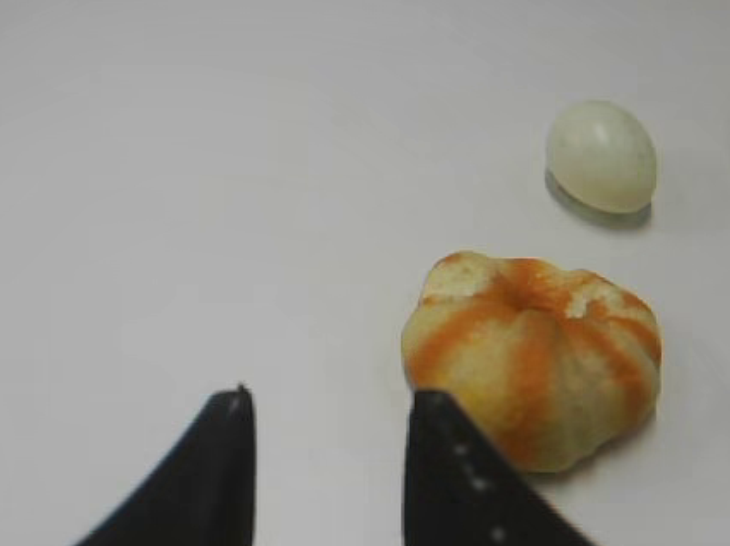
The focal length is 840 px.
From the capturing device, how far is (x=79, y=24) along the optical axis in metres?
0.505

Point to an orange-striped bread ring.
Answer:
[532, 356]

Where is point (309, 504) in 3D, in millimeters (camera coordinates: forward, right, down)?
(327, -22, 88)

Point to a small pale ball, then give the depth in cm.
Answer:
(600, 154), 37.6 cm

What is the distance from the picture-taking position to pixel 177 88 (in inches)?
18.37

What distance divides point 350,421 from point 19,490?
134 millimetres

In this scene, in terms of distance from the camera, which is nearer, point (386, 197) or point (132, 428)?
point (132, 428)

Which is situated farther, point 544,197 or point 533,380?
point 544,197

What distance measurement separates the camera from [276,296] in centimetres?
38.1

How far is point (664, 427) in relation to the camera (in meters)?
0.341

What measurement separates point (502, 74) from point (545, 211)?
101 millimetres

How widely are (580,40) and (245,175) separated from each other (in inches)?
8.21

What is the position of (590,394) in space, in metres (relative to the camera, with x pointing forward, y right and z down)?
(0.304, 0.078, 0.042)

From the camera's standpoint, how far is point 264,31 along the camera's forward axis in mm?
494

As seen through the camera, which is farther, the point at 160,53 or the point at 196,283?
the point at 160,53

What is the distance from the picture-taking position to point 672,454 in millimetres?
335

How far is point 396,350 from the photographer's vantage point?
0.359 metres

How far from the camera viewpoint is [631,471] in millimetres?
330

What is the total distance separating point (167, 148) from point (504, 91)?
0.604 ft
